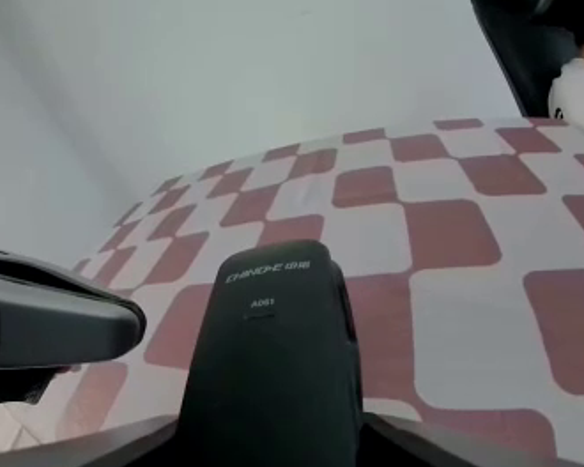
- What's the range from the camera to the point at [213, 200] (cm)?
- 38.7 centimetres
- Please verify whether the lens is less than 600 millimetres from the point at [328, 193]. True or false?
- true
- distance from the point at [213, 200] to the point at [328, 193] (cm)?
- 18.1 centimetres
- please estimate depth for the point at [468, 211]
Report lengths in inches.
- 8.1 inches
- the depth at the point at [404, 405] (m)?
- 0.108 metres
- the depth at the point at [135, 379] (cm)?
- 16.7 centimetres
